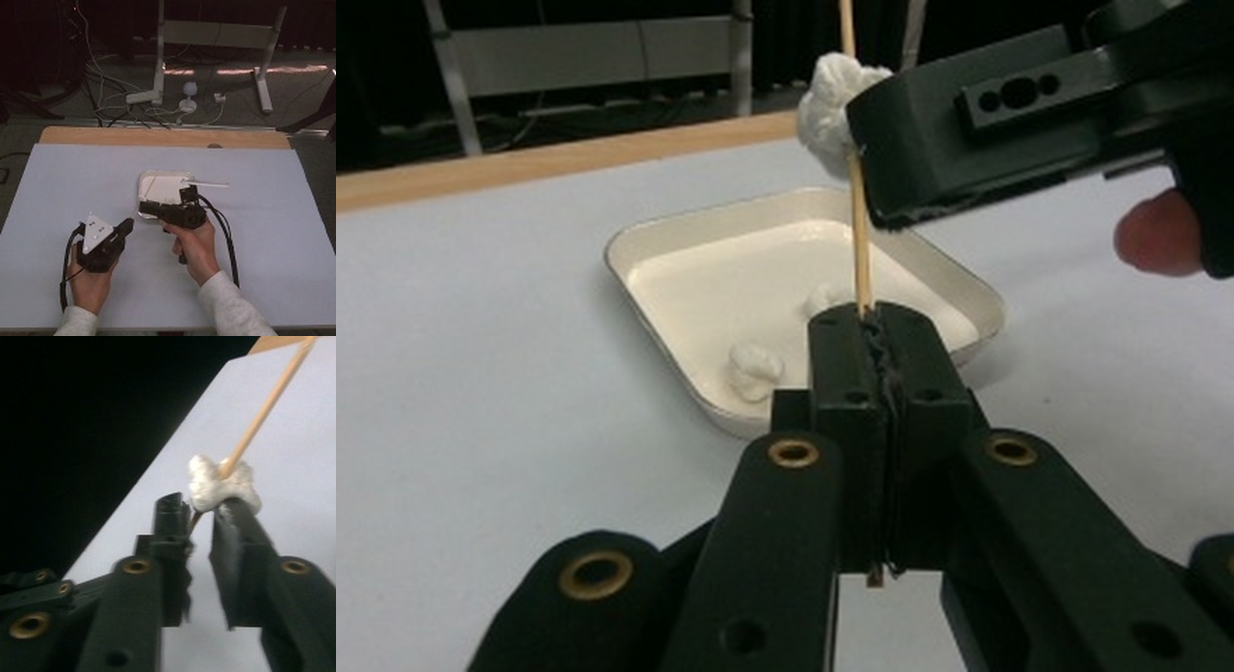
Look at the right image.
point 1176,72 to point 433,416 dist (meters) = 0.248
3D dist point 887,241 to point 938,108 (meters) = 0.237
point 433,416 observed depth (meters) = 0.231
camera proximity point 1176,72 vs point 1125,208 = point 1176,72
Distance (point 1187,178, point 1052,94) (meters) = 0.034
